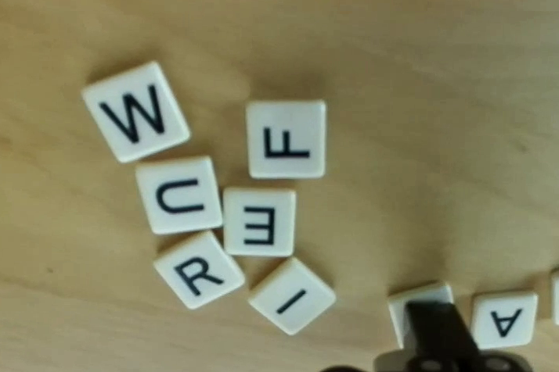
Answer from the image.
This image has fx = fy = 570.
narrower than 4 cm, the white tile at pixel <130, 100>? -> yes
